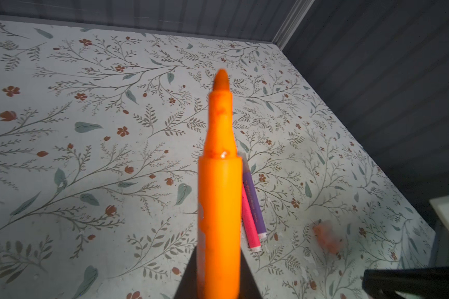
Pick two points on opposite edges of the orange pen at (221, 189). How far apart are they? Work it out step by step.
Actual span ≈ 1.4 cm
Endpoints: (198, 189), (241, 190)
Span in pixels = √((241 − 198)² + (190 − 189)²) = 43 px
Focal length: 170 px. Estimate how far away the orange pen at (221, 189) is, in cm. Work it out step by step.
Distance from the camera = focal length × actual span / span in pixels = 170 × 1.4 / 43 = 5.5 cm
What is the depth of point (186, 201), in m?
0.248
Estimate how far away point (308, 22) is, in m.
0.614
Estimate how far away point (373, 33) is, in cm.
49.2
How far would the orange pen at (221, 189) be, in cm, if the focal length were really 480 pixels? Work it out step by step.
Distance from the camera = focal length × actual span / span in pixels = 480 × 1.4 / 43 = 15.6 cm
